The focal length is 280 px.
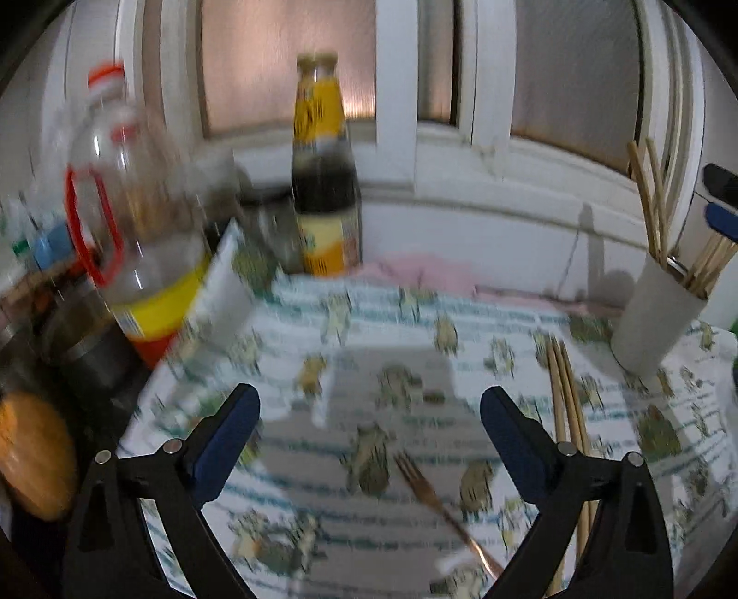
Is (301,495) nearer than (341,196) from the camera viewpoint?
Yes

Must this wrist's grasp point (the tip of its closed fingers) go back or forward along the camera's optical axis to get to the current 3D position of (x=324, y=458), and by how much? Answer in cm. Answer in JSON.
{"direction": "forward", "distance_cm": 3.9}

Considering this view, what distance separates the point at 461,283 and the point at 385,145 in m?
0.162

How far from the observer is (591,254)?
0.255 metres

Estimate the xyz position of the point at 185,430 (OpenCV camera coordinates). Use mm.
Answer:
(-146, 98, 177)

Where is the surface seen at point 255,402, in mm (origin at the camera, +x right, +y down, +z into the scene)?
(-44, 36, 100)

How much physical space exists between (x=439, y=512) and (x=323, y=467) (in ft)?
0.267

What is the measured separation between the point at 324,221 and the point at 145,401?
0.695 feet

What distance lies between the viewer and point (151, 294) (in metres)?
0.160

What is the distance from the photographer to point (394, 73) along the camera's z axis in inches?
7.51

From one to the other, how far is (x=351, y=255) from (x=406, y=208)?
75 mm

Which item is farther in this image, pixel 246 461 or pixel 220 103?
pixel 220 103

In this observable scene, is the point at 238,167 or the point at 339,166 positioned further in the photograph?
the point at 238,167

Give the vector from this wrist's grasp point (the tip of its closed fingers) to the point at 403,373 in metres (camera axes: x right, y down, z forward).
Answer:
(0.030, 0.019, 0.094)

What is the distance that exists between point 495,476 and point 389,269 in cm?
21.2

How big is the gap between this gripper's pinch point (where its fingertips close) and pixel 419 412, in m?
0.088

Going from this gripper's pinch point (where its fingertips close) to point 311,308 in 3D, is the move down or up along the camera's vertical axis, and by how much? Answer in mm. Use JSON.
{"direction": "up", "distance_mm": 35}

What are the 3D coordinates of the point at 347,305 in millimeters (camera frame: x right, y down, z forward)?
(-19, -2, 264)

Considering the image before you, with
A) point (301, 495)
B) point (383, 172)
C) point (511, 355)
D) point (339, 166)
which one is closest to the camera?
point (301, 495)

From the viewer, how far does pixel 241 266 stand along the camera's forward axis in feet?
0.707

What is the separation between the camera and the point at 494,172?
0.255 meters

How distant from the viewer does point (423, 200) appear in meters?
0.277

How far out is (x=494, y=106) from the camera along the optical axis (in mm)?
208

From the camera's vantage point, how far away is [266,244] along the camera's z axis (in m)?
0.261

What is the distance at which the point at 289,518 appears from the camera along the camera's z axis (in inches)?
5.35

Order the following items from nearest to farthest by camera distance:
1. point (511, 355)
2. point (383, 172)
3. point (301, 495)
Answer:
point (301, 495), point (511, 355), point (383, 172)
